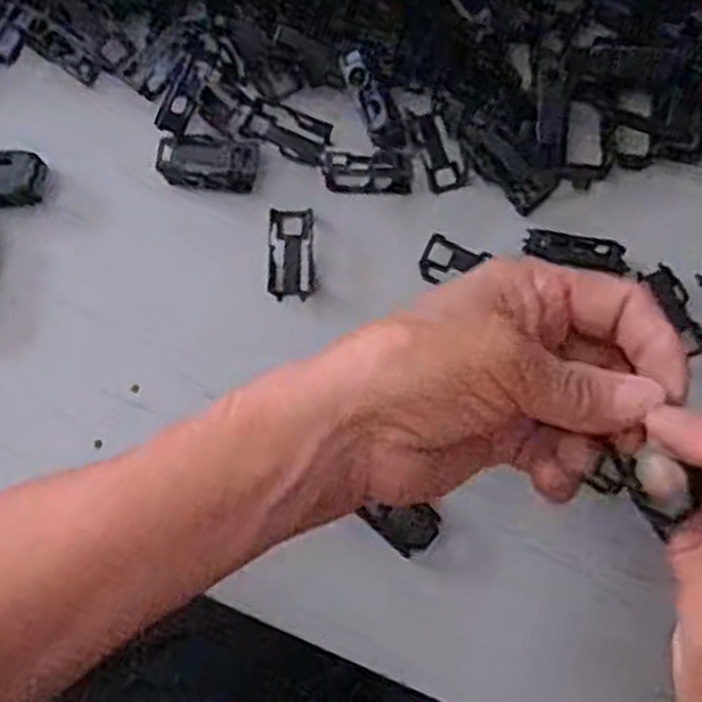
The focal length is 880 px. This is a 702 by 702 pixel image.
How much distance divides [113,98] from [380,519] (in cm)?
22.3

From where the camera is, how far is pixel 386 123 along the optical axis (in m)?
0.378

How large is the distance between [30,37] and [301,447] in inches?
9.94

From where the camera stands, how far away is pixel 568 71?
1.263ft

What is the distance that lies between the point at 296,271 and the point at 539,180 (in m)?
0.114

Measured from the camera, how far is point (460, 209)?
1.261ft

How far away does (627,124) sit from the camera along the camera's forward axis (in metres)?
0.388

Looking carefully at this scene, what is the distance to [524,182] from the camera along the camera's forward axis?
38.6 centimetres

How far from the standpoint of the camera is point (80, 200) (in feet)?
1.259

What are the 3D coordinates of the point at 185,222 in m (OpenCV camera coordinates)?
(-0.072, -0.056, 0.381)

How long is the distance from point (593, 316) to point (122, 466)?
16.3cm

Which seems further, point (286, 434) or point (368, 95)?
point (368, 95)

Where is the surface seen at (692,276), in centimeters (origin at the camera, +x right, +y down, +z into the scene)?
(14.6, -3.2, 37.6)

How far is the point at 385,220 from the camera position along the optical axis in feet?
1.253

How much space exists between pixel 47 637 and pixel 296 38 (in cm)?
26.1

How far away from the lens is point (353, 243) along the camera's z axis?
377 mm

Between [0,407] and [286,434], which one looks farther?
[0,407]

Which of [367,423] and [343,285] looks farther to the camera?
[343,285]

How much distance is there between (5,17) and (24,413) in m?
0.181

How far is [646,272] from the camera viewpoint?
1.208ft

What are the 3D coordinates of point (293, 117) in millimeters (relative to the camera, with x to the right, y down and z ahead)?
(-26, -105, 391)
